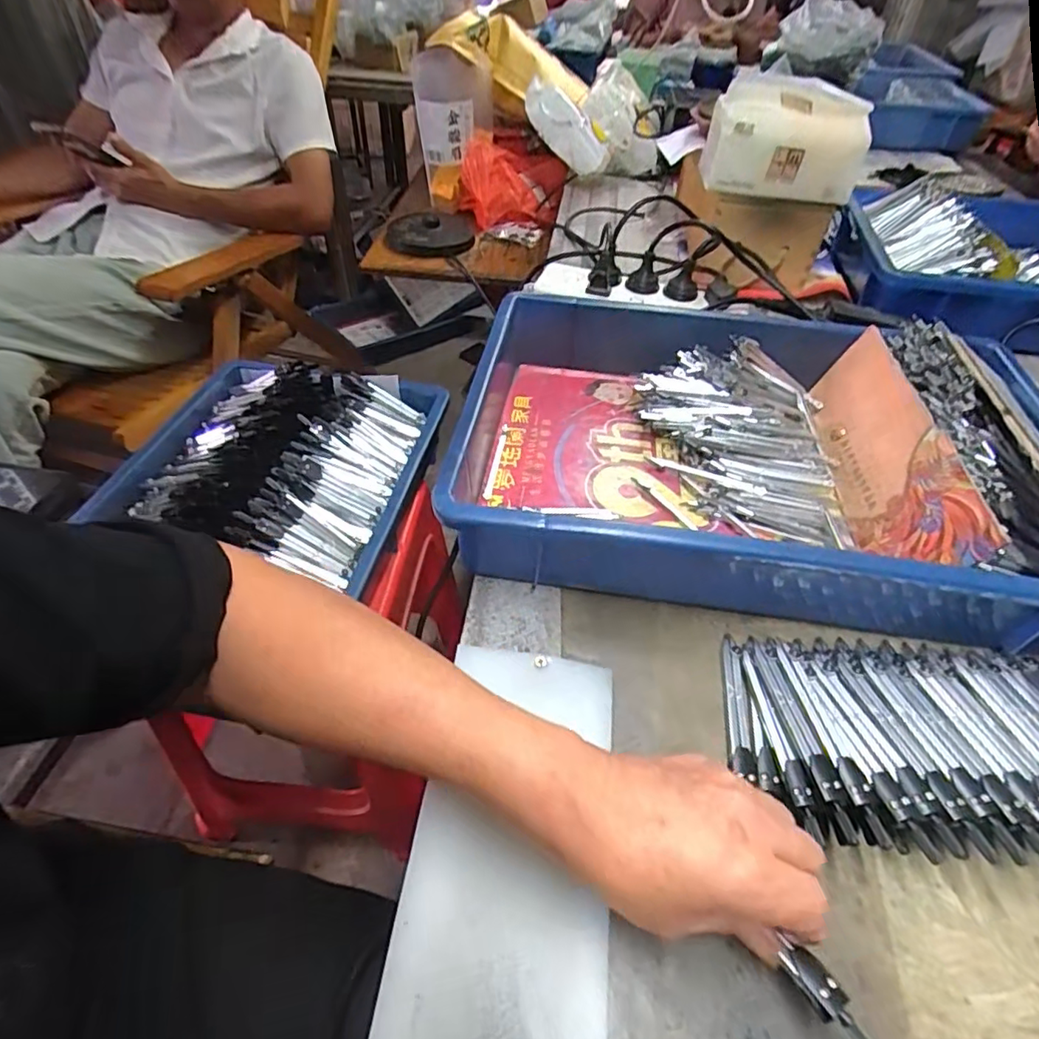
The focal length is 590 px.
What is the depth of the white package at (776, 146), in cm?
61.6
